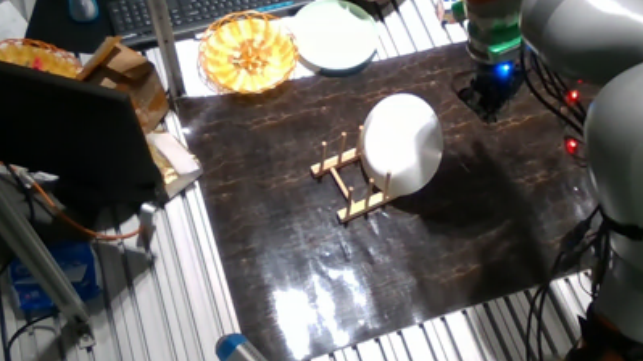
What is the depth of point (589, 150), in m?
0.80
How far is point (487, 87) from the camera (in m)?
1.26
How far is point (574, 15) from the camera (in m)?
0.87
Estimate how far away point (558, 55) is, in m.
0.90
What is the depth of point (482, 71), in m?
1.22
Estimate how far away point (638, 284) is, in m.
0.89
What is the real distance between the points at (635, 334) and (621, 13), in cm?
39.2
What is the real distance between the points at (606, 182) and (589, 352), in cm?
27.5
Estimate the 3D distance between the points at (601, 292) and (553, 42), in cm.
32.8
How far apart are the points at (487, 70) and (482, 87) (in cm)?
5.2
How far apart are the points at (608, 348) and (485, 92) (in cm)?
51.4
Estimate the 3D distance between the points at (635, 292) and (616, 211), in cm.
12.8
